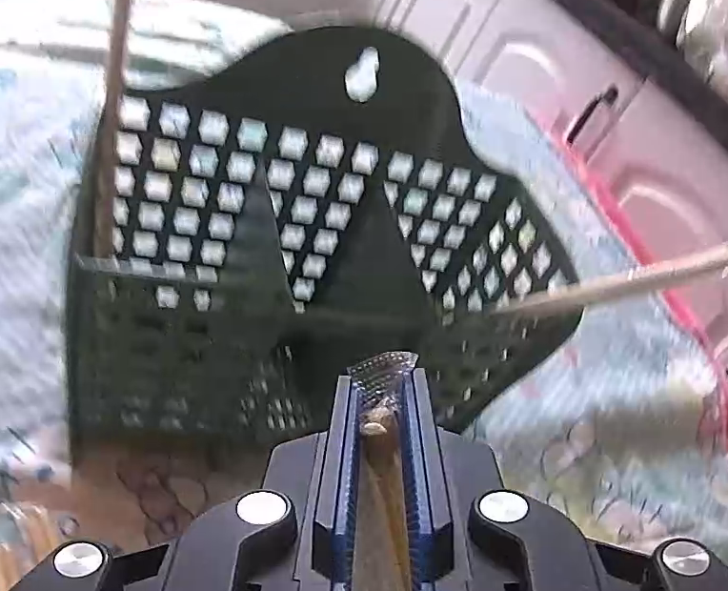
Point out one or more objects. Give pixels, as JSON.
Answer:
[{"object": "dark green slotted utensil basket", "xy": [277, 223]}]

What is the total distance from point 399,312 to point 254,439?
0.269 ft

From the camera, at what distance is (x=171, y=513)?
8.09 inches

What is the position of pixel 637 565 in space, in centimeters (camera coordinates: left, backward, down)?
(-3.8, -7.1, 3.9)

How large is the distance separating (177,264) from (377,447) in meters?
0.147

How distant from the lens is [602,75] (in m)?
0.722

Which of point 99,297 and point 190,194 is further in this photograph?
point 190,194

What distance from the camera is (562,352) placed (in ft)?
1.230

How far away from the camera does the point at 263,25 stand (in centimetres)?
54.2

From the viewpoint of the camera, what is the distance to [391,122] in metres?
0.212

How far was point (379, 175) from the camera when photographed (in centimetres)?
22.9

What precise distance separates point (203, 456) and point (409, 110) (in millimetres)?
159

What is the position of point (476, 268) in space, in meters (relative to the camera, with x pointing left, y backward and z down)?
(-0.051, -0.264, -0.012)

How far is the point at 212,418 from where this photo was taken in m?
0.209

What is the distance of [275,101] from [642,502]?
0.303m

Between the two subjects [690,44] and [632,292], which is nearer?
[632,292]

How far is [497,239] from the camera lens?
0.259 metres

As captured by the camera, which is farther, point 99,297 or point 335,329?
point 335,329
